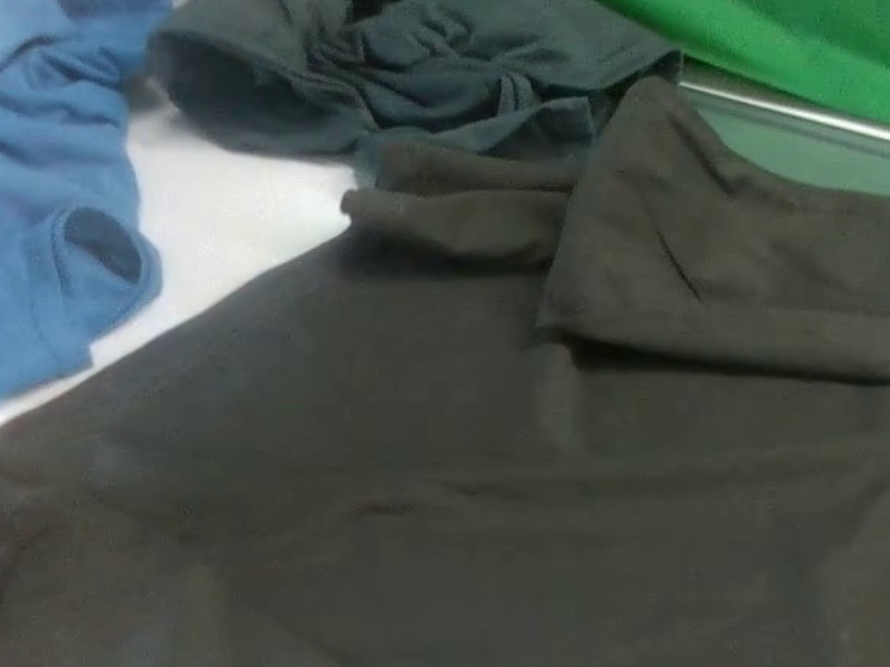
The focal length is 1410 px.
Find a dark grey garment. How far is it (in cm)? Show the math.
Position in the image: (338, 50)
Opposite edges: (151, 45), (679, 53)
Apparent size = √((679 - 151)² + (53 - 45)²) = 528 px
Actual size ≈ 26.0 cm
Depth = focal length · actual size / apparent size = 1410 · 26.0 / 528 = 69.4 cm
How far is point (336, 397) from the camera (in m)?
0.59
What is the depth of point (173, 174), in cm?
71.8
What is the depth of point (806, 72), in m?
0.69
